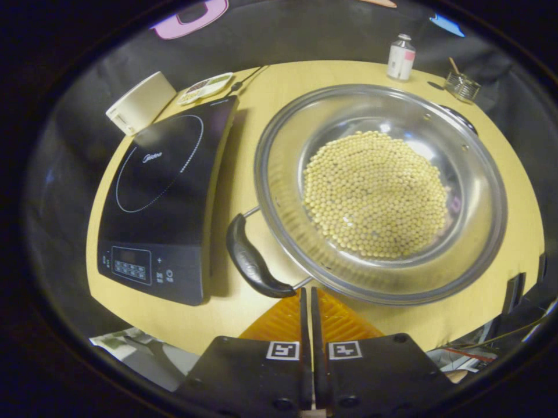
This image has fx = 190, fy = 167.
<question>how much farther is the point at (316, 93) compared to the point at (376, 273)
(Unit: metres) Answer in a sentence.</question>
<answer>It's 0.045 m deeper.</answer>
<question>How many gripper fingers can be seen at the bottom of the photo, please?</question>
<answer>Two fingers</answer>
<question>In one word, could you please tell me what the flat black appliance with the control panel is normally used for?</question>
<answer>Cooking</answer>
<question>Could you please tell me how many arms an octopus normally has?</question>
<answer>An octopus normally has eight arms.</answer>
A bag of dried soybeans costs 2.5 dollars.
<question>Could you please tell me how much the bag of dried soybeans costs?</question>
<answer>The bag of dried soybeans costs 2.5 dollars.</answer>
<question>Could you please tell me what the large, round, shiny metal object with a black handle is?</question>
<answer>A metal pan</answer>
